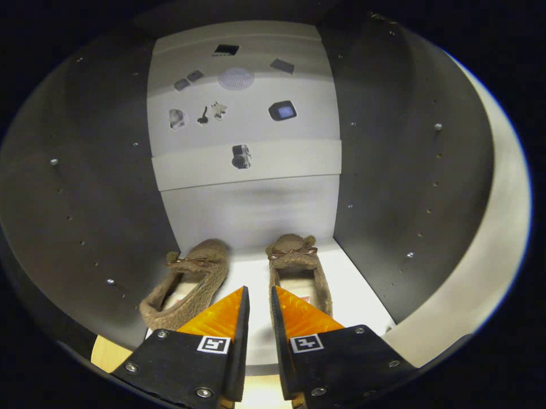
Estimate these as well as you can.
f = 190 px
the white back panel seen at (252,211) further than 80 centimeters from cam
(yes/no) no
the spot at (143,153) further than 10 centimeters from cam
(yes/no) yes
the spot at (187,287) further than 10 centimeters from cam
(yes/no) yes
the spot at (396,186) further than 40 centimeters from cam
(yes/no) no
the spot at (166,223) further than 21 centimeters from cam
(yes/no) yes
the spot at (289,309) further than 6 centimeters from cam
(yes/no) yes
